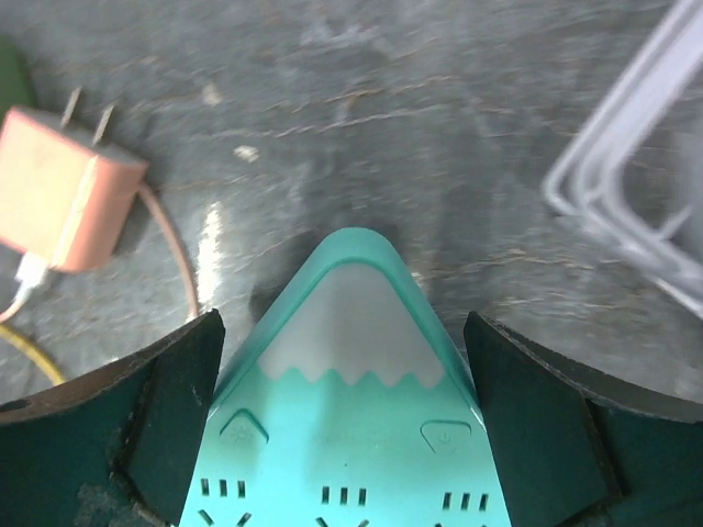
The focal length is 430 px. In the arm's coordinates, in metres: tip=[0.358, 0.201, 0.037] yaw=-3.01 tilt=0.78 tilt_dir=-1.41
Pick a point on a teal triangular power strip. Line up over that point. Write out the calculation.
Teal triangular power strip: at (345, 423)
Spot straight below the gripper: (343, 324)
Error right in the image: about 0.001 m
Error up in the image: about -0.026 m
Image right, in the arm's axes = (cos(yaw), sin(yaw)) = (cos(-3.01), sin(-3.01)) = (-0.991, -0.131)
Image up, in the arm's axes = (-sin(yaw), cos(yaw)) = (0.131, -0.991)
Move = error right * image right + error up * image up = 0.001 * (-0.991, -0.131) + (-0.026) * (0.131, -0.991) = (-0.004, 0.026) m
New position = tip + move = (0.358, 0.201) + (-0.004, 0.026) = (0.354, 0.227) m
Length of the move = sqrt((-0.004)^2 + 0.026^2) = 0.026 m
Lined up already (within 0.02 m)? 0.026 >= 0.02, so no
